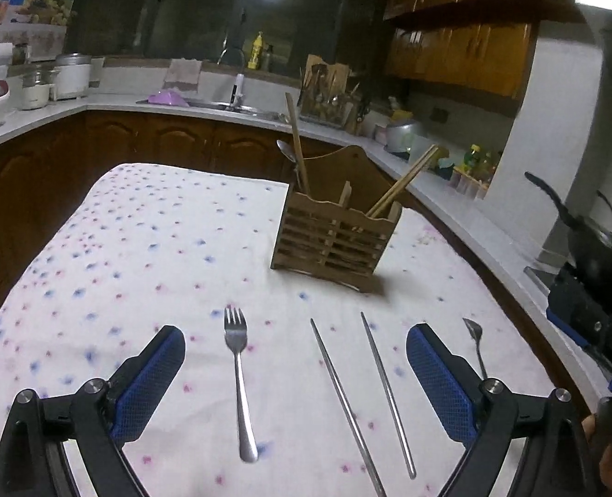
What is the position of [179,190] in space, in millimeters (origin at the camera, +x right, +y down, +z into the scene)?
(-244, -112, 508)

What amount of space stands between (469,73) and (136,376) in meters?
1.405

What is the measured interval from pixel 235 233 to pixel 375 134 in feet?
5.272

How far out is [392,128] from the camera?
53.53 inches

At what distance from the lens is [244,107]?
1542mm

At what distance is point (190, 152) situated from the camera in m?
1.216

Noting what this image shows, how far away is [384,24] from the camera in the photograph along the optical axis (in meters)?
1.532

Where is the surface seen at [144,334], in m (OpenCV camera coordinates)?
(-0.157, 0.084, 0.238)

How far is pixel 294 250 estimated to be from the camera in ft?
1.246

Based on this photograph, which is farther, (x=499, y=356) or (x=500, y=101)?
(x=500, y=101)

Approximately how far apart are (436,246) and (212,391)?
57.7cm

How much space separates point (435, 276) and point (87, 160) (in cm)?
156.6

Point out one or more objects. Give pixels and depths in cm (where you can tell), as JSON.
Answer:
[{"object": "metal spoon", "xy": [285, 151]}, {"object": "tablecloth", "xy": [145, 258], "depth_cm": 32.5}, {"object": "steel fork", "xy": [239, 372], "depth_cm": 24.1}, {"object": "black wok", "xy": [602, 258]}, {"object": "wooden utensil holder", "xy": [333, 240], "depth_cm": 36.9}]

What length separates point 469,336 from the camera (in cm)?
37.7

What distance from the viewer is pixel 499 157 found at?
1064 mm

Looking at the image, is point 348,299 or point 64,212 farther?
point 64,212

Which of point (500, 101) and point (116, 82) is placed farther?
point (116, 82)

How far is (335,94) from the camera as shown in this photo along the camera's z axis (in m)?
1.518
